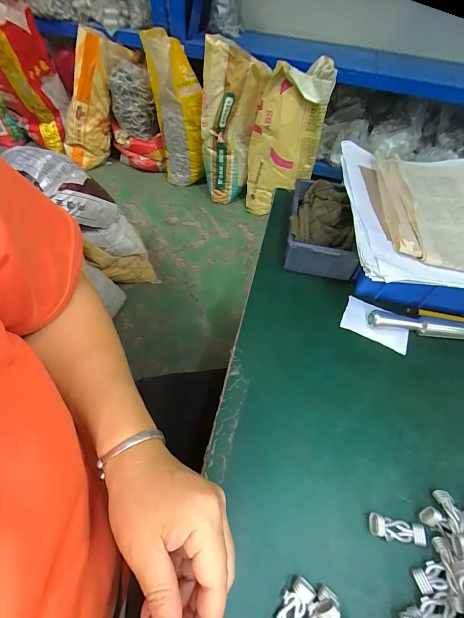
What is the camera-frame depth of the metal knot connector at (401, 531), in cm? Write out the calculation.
Edges: (368, 523), (426, 539)
Actual size across the line of sight ≈ 5.0 cm
Size in pixels = √((426 − 368)² + (539 − 523)²) = 60 px
Focal length ≈ 310 px
Depth = focal length × actual size ÷ size in pixels = 310 × 5.0 ÷ 60 = 25.8 cm
